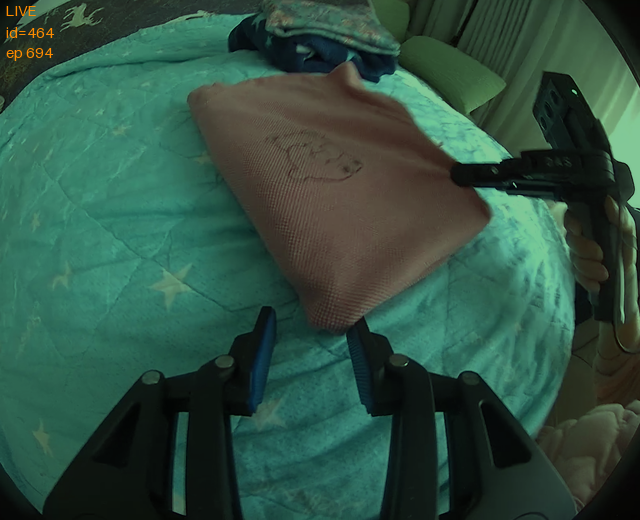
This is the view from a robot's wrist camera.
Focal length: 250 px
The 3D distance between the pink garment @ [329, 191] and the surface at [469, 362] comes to 14 cm.
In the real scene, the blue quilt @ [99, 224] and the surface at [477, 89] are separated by 115 cm, point to point.
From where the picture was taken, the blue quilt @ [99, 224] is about 13 cm away.
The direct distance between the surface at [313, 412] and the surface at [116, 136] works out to 31 cm.
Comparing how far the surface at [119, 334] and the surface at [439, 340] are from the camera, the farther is the surface at [439, 340].
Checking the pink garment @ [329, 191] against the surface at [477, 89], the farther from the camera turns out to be the surface at [477, 89].
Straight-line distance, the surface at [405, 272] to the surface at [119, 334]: 16 cm.
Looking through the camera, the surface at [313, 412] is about 10 cm away.
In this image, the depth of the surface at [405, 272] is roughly 12 cm.
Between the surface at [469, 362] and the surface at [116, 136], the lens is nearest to the surface at [469, 362].
